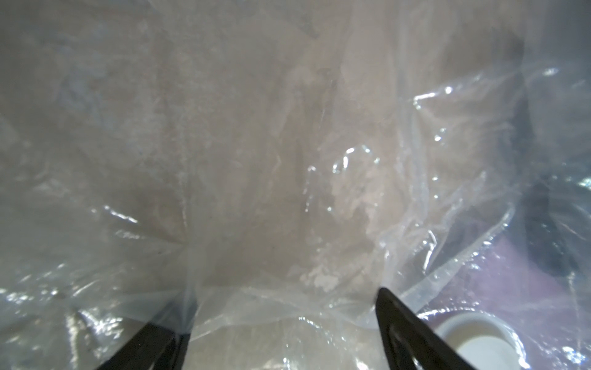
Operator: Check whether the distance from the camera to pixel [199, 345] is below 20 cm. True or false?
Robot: true
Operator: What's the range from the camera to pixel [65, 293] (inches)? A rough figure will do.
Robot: 3 in
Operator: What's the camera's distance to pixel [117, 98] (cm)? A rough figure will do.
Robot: 8 cm
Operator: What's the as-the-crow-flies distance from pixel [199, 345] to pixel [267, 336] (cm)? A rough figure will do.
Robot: 3 cm
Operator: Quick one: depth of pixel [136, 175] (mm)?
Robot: 83 mm
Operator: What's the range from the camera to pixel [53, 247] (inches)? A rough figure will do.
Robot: 3 in
